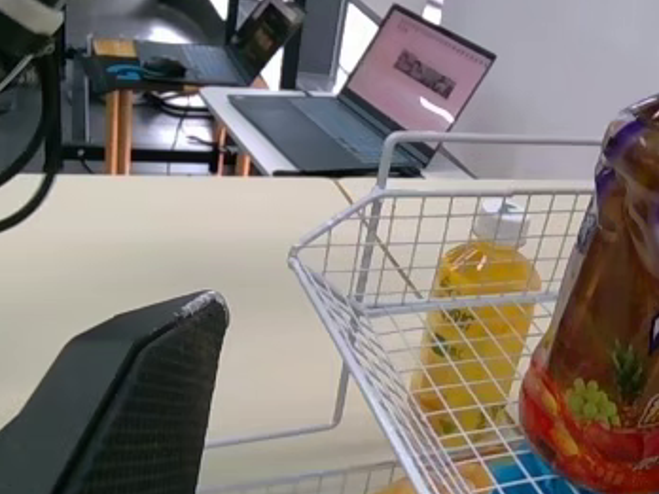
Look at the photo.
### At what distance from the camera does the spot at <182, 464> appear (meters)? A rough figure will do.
about 0.09 m

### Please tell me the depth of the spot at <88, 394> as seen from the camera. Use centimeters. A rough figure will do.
about 7 cm

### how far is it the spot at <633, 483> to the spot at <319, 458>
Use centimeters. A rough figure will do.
about 24 cm

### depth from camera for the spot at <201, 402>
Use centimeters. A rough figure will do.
about 9 cm

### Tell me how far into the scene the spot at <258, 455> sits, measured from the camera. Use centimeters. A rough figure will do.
about 43 cm

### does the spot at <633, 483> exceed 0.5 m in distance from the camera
no

